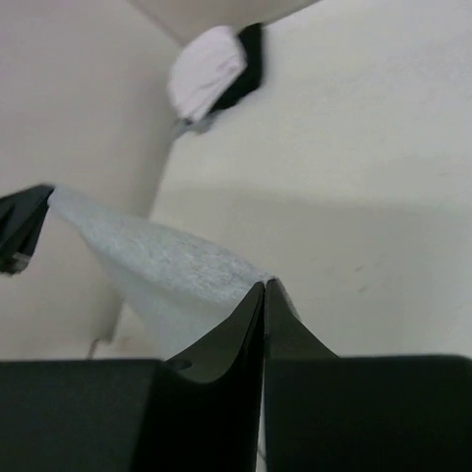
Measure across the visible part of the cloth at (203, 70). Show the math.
Real span ≈ 19.4 cm
Edge pixels: (174, 106), (234, 35)
Span in the image = √((234 − 174)² + (106 − 35)²) = 93 px
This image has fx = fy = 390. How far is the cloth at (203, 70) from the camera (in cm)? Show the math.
Depth = focal length × real span / span in the image = 390 × 19.4 / 93 = 81.4 cm
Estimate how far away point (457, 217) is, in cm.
42.0
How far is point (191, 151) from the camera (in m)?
0.835
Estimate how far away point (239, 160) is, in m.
0.712
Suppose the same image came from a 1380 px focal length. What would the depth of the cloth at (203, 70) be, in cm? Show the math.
Depth = focal length × real span / span in the image = 1380 × 19.4 / 93 = 287.9 cm
